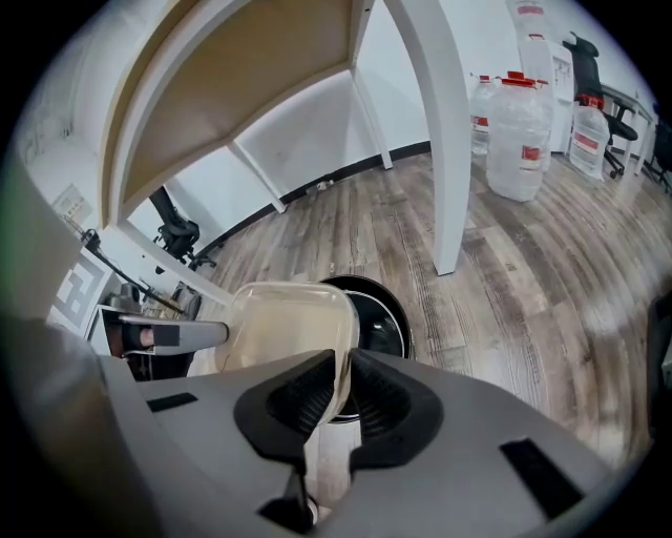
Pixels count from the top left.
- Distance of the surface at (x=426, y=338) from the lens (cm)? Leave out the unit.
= 38.3
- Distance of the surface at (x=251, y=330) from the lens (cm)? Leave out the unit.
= 15.7
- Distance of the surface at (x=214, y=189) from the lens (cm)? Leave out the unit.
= 128.0
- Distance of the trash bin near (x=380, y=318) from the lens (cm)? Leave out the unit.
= 26.0
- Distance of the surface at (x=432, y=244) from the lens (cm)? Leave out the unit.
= 54.3
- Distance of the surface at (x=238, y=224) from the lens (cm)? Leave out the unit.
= 161.9
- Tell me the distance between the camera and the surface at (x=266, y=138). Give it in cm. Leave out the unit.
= 96.0
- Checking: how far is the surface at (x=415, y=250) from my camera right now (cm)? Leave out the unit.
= 55.8
